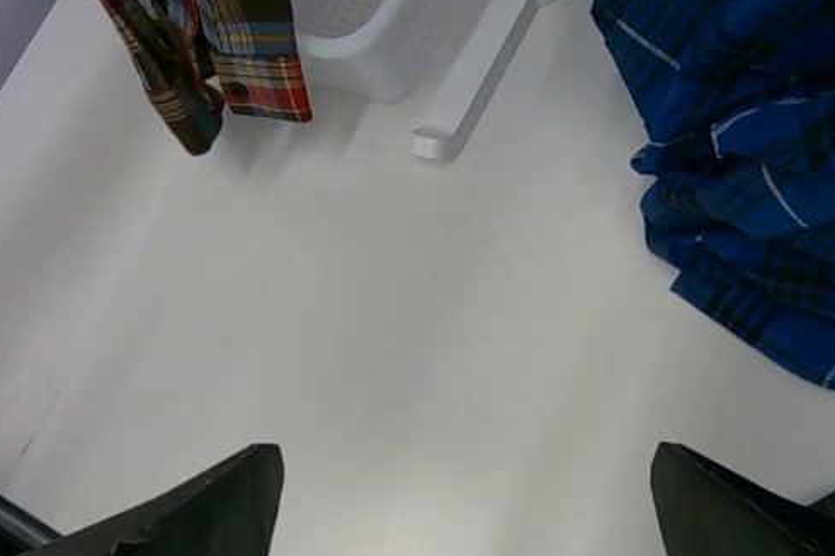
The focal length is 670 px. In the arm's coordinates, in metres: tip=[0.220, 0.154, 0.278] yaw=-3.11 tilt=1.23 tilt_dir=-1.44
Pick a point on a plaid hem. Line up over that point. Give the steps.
Plaid hem: at (210, 39)
Going straight down, the gripper lands at: (598, 549)
Gap right in the picture ~ -0.215 m
Gap up in the picture ~ 0.323 m
Picture right, in the arm's axes = (cos(yaw), sin(yaw)) = (cos(-3.11), sin(-3.11)) = (-1.000, -0.032)
Picture up, in the arm's axes = (-sin(yaw), cos(yaw)) = (0.032, -1.000)
Move = gap right * picture right + gap up * picture up = -0.215 * (-1.000, -0.032) + 0.323 * (0.032, -1.000) = (0.225, -0.316) m
New position = tip + move = (0.220, 0.154) + (0.225, -0.316) = (0.445, -0.162) m
Distance to move = sqrt(0.225**2 + (-0.316)**2) = 0.388 m
Lined up to begin with (within 0.02 m)? 0.388 >= 0.02, so no
